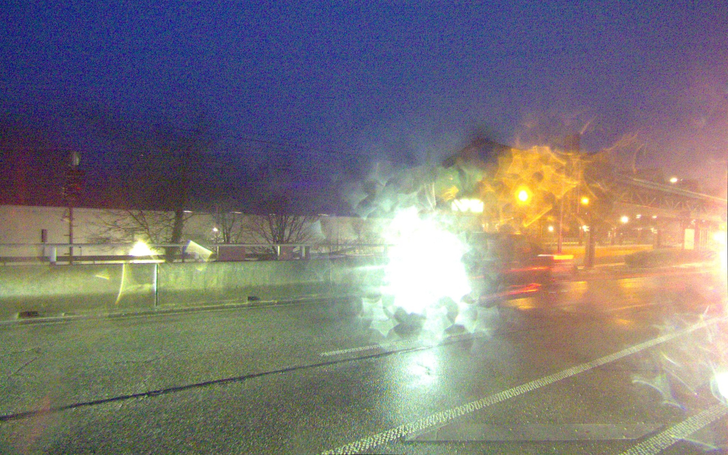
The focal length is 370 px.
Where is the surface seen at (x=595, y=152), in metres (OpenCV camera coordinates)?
(14.26, -4.67, 23.31)

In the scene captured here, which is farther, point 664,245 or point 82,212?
point 82,212

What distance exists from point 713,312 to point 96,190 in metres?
29.0

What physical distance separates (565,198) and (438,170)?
13885 millimetres

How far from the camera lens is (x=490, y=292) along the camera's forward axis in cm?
687

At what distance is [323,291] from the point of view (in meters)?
8.51

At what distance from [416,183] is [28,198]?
1427 inches

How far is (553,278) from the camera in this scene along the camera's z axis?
799cm

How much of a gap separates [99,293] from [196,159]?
27292mm

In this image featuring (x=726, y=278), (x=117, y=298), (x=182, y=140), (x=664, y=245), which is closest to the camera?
(x=117, y=298)

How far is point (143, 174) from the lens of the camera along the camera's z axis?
2459 centimetres

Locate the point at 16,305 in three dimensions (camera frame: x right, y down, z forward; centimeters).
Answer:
(-553, 113, 588)

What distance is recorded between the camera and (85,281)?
253 inches

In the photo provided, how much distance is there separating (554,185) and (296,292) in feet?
36.0

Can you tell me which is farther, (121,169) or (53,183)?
(121,169)

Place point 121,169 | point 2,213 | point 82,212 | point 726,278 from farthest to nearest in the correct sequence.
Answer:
point 82,212 > point 2,213 > point 121,169 > point 726,278

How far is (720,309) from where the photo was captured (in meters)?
7.39

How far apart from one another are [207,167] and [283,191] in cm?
630

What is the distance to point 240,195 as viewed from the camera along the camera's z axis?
108 ft

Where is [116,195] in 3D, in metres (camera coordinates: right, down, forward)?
(-16.91, -2.28, 25.25)

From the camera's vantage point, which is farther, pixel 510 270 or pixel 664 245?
pixel 664 245

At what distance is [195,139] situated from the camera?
2661cm

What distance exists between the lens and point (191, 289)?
7191 mm
